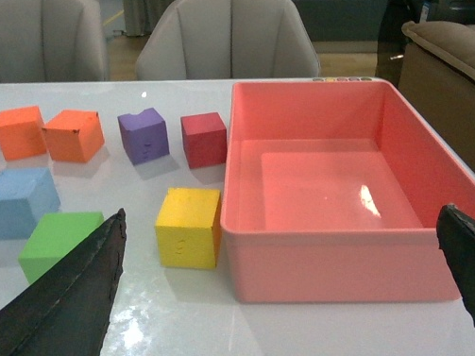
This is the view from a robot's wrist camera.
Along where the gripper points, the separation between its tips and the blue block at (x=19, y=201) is 24.7 centimeters.
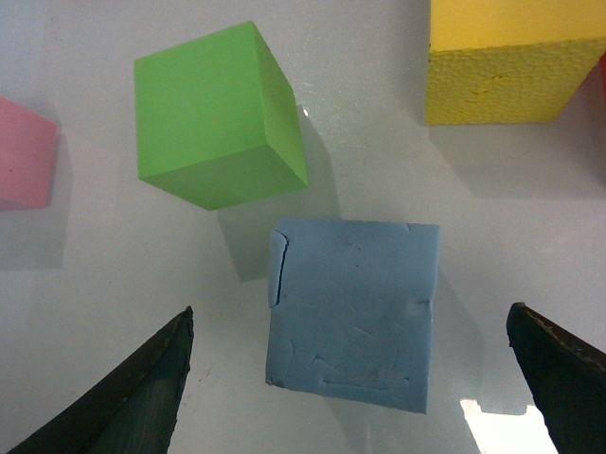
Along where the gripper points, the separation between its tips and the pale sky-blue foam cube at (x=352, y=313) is 1.9 centimeters.
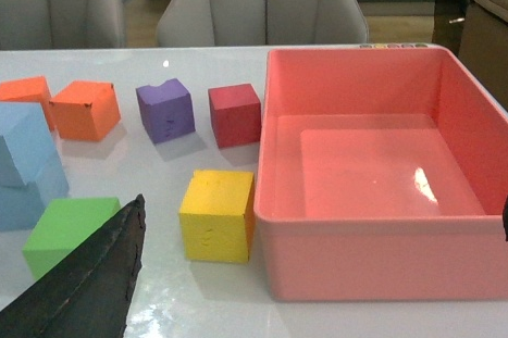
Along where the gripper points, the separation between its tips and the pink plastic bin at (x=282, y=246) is 15.8 centimeters.
